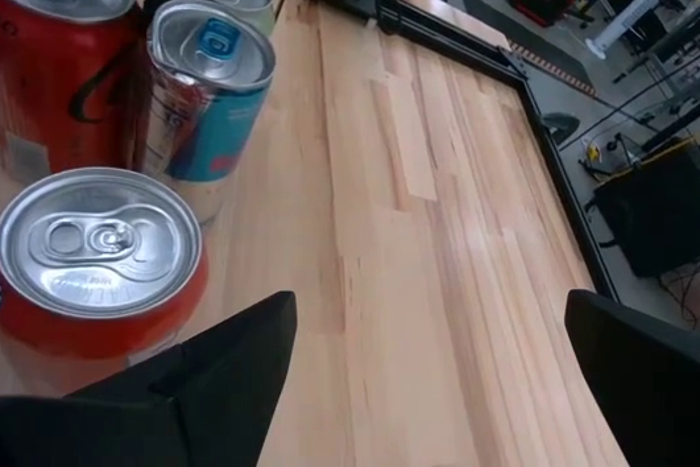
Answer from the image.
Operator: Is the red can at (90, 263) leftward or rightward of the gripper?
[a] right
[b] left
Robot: [b]
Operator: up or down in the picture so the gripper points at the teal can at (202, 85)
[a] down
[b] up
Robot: [b]
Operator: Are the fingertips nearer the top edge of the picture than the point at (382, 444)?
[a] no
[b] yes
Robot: [b]
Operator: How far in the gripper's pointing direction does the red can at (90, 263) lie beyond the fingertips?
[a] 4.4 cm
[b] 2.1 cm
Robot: [b]
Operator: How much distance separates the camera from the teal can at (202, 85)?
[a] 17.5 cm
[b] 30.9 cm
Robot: [a]
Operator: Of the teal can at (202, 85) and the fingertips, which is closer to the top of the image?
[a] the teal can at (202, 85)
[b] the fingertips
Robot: [a]
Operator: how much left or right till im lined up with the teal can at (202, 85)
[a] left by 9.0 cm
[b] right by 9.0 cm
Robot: [a]
